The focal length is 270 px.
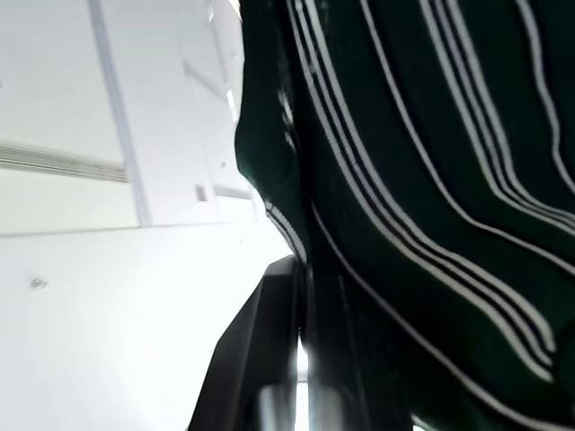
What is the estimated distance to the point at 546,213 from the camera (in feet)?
0.284

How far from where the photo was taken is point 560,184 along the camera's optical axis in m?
0.087

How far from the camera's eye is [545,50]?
0.276 ft

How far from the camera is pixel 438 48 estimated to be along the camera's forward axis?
8.6 cm

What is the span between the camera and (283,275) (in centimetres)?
7.9

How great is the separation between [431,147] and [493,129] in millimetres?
18

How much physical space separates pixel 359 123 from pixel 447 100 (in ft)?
0.092

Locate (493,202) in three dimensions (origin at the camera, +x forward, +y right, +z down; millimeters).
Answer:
(90, 66, -11)

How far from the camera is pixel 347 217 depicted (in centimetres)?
9.7

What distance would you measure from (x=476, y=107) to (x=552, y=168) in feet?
0.103

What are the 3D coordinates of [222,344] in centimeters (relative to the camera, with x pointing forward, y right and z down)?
(6.3, -1.6, 2.5)

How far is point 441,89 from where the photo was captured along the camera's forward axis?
0.289 feet

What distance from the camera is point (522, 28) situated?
0.262 feet

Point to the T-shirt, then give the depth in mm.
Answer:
(431, 180), 92 mm

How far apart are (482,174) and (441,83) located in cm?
3.2
